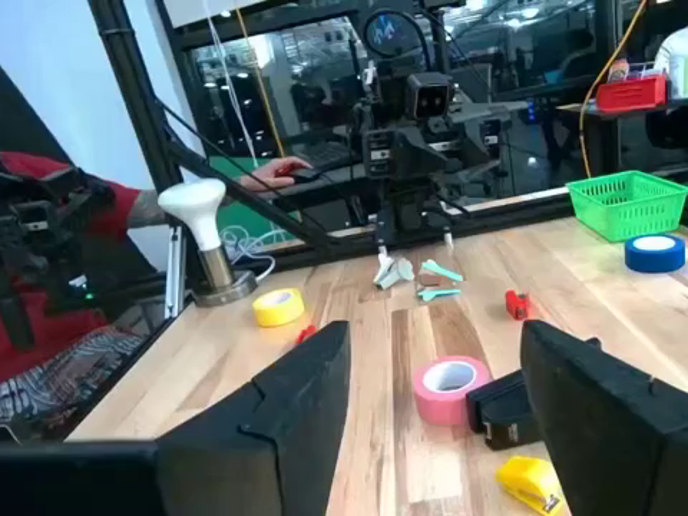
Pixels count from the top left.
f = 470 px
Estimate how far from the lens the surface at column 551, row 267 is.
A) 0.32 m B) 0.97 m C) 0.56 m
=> C)
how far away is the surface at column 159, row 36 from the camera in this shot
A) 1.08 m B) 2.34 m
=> B)
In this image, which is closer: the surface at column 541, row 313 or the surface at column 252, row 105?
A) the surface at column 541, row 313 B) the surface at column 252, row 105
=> A)
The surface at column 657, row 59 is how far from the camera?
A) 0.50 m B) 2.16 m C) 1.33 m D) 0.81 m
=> B)
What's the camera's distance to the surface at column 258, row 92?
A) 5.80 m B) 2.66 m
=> B)
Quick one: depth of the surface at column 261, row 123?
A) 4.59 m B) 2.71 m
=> B)
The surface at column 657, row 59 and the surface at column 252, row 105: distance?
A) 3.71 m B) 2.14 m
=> B)
